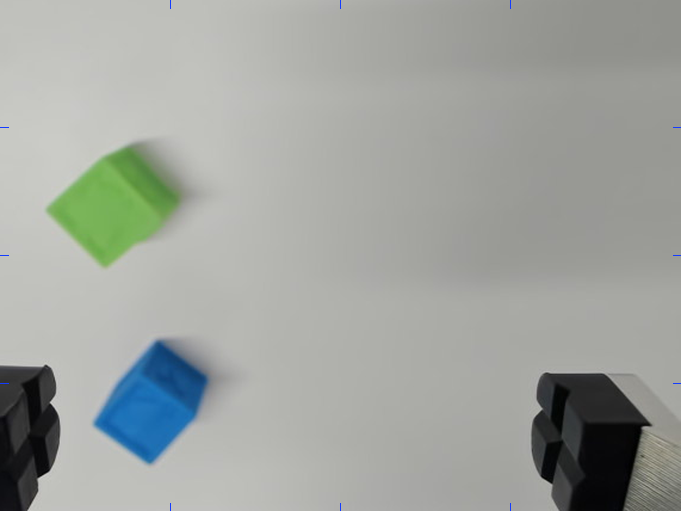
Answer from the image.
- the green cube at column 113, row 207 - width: 80 mm
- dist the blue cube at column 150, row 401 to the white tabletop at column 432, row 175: 260 mm
